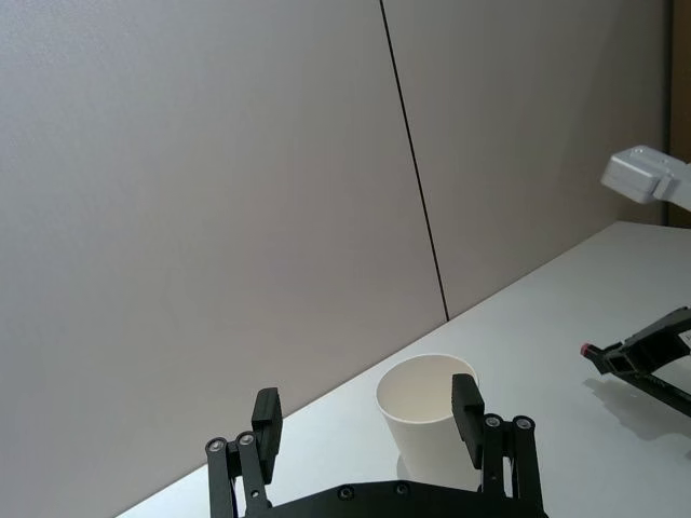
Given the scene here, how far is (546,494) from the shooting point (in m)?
0.35

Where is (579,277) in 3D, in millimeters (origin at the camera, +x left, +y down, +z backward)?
(-359, 39, -655)

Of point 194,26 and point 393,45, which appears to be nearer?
point 194,26

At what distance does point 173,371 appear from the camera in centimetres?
46.0

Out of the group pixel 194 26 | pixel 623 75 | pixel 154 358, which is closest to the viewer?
pixel 194 26

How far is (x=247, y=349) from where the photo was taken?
497 millimetres

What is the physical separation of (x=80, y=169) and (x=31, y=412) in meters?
0.24

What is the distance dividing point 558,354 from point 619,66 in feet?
1.75

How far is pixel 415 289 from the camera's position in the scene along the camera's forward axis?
0.60 metres

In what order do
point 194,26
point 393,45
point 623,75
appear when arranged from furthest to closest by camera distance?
point 623,75, point 393,45, point 194,26

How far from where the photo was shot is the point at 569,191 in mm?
722

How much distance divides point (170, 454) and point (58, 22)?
0.44m

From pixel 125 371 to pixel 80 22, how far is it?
0.33 metres

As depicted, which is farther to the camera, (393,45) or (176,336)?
(393,45)

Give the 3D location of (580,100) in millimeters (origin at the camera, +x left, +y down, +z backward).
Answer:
(-381, -248, -690)

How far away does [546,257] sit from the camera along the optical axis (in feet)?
2.38

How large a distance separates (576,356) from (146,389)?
1.595 feet

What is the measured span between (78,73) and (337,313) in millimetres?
370

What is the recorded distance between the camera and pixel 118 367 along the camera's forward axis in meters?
0.43

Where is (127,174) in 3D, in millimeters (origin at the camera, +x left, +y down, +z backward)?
(210, -75, -404)

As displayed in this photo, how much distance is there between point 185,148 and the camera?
0.42 metres

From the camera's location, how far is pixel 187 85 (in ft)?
1.36
